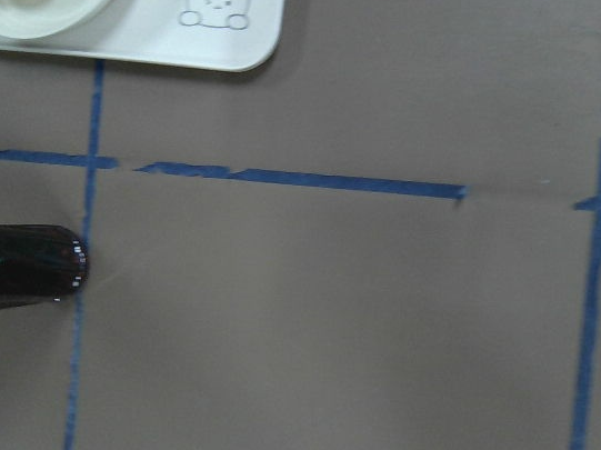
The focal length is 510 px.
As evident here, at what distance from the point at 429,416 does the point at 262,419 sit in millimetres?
129

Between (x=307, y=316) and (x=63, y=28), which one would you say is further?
(x=63, y=28)

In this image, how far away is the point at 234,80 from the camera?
0.412 m

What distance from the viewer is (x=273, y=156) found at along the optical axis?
0.402 m

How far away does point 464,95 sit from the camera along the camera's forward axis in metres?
0.365

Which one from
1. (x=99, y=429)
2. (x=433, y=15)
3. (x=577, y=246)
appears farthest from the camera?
(x=99, y=429)

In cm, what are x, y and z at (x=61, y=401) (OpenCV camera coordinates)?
(-20.6, 15.3, 44.8)

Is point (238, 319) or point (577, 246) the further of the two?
point (238, 319)

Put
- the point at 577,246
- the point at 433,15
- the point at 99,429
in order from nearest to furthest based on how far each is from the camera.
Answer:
1. the point at 577,246
2. the point at 433,15
3. the point at 99,429

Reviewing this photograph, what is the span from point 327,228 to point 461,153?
0.367 feet

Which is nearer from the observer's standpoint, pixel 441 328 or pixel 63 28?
pixel 441 328

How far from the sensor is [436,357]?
367 millimetres

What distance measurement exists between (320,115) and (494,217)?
149 mm

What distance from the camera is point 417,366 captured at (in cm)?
37.1

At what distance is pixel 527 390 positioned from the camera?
0.351 m

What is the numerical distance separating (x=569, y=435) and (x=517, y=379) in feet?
0.164

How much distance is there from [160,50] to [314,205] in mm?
181

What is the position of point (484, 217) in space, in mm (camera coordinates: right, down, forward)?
(131, -6, 360)

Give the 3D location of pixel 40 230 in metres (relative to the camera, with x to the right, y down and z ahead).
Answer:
(-0.206, 0.005, 0.415)

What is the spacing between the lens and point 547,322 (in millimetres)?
348

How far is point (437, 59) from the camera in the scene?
0.371 m

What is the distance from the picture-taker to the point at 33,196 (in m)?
0.458

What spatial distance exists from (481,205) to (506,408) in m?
0.145
